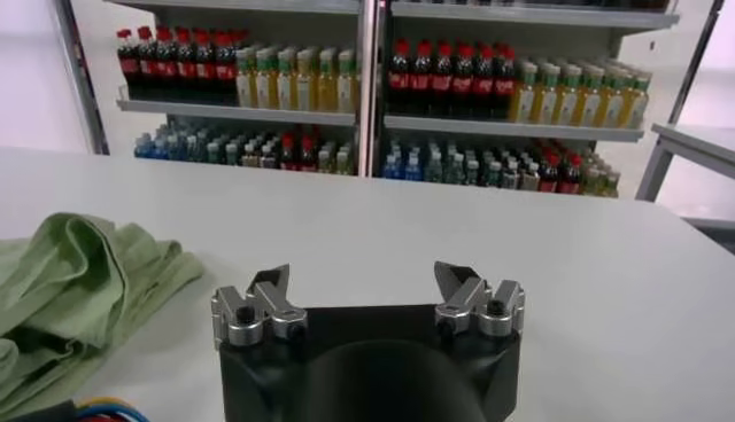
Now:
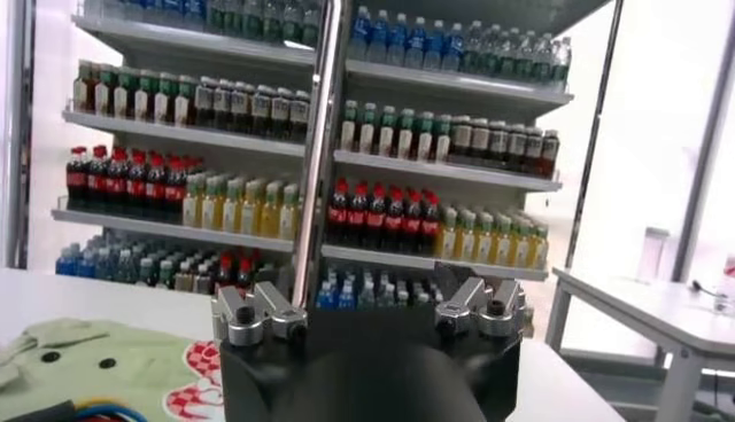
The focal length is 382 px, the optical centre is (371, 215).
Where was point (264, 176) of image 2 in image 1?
[315, 43]
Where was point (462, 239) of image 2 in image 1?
[541, 98]
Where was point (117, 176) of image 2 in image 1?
[167, 58]
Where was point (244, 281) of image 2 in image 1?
[307, 158]
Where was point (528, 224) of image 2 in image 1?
[626, 74]
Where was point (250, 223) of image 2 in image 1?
[307, 97]
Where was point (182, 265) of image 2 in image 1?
[246, 147]
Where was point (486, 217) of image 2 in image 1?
[572, 70]
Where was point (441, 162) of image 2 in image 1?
[519, 4]
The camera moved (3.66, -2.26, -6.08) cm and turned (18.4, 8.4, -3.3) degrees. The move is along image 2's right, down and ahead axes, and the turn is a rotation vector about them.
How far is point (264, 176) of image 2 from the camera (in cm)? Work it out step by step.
Same point in image 1: (315, 43)
Lens distortion: small
Corrected for the turn = (315, 43) rotated by (-18.4, -8.4, 3.3) degrees = (269, 169)
Disparity in y = 169 − 176 = -7 px, too small to triangulate
Estimated depth ≈ 170.7 cm
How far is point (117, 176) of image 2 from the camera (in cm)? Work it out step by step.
Same point in image 1: (167, 58)
Lens distortion: small
Corrected for the turn = (167, 58) rotated by (-18.4, -8.4, 3.3) degrees = (116, 168)
Disparity in y = 168 − 176 = -8 px, too small to triangulate
Estimated depth ≈ 139.1 cm
